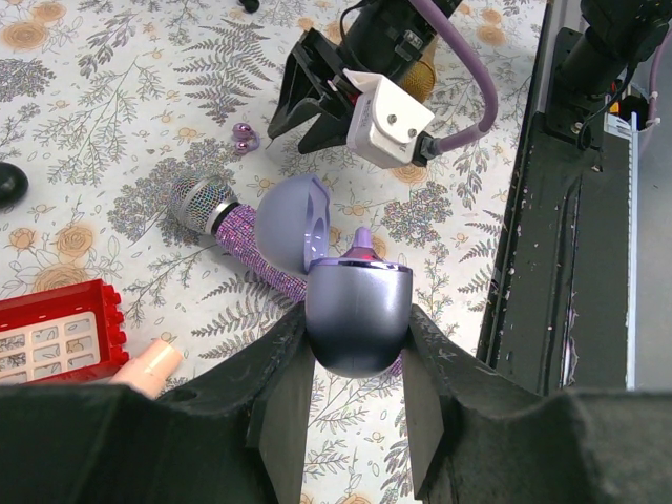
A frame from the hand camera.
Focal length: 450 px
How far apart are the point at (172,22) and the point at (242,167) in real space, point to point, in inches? approximately 8.3 inches
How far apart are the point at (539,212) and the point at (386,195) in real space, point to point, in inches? approximately 6.3 inches
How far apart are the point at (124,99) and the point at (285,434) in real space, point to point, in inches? approximately 17.8 inches
